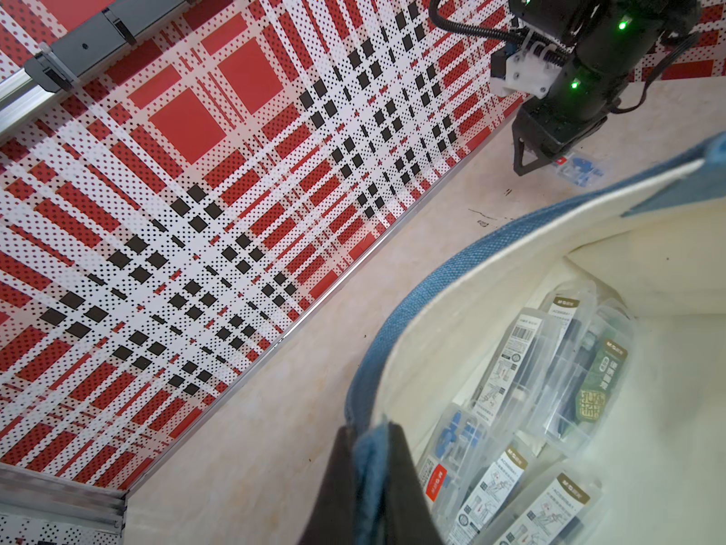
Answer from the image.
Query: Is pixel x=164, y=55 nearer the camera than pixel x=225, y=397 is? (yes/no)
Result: yes
